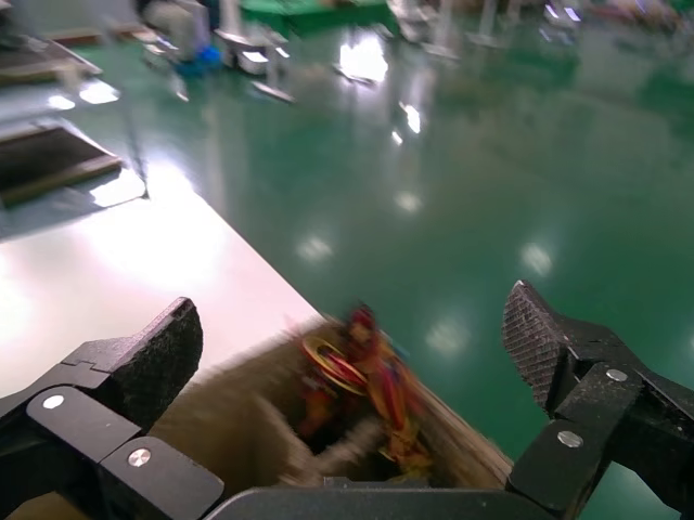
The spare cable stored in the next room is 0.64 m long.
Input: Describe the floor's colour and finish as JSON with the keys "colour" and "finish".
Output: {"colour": "green", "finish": "glossy"}
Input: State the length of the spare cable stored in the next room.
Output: 0.64 m
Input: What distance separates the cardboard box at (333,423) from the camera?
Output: About 0.40 metres.
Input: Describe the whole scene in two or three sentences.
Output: Two black gripper fingers reach in from the lower corners, with an open brown box between them that holds a bundle of colourful items. A white surface lies to the left, and a glossy green floor reflecting bright lights stretches behind it. Blurry equipment and furniture legs stand in the background.
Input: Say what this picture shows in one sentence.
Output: A black two-fingered gripper is open above a brown box holding red, orange and yellow items, beside a white surface in a room with a shiny green floor.
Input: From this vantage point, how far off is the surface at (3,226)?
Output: About 1.35 metres.
